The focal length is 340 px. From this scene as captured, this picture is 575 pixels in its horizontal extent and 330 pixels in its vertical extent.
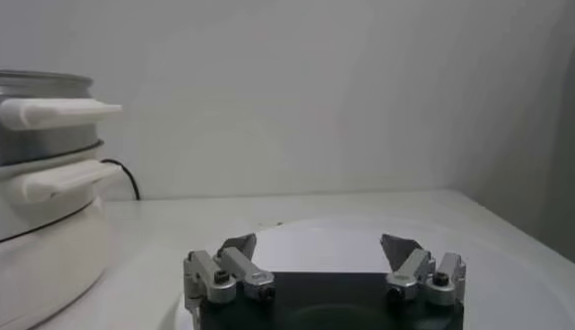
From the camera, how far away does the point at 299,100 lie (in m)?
0.63

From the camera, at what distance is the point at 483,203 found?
26.11 inches

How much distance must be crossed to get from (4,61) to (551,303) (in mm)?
895

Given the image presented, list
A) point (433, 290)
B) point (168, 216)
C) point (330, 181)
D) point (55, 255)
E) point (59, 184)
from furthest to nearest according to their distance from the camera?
1. point (330, 181)
2. point (168, 216)
3. point (55, 255)
4. point (59, 184)
5. point (433, 290)

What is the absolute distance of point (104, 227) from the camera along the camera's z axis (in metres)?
0.39

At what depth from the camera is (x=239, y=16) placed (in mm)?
602

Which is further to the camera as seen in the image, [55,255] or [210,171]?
[210,171]

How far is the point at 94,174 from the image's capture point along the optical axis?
32.0 centimetres

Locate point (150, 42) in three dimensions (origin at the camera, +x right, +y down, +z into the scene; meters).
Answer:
(-0.250, -0.223, 0.623)

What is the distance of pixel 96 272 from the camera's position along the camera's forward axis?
0.36 metres

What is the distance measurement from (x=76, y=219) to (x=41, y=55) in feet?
1.55

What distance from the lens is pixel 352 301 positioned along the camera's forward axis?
13.5cm

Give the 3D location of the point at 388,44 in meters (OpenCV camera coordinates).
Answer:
(0.186, -0.220, 0.604)

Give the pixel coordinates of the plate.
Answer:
(311,240)

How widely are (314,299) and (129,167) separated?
2.057 ft

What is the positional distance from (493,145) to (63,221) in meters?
0.70

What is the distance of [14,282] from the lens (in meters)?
0.28

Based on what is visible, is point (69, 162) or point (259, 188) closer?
point (69, 162)
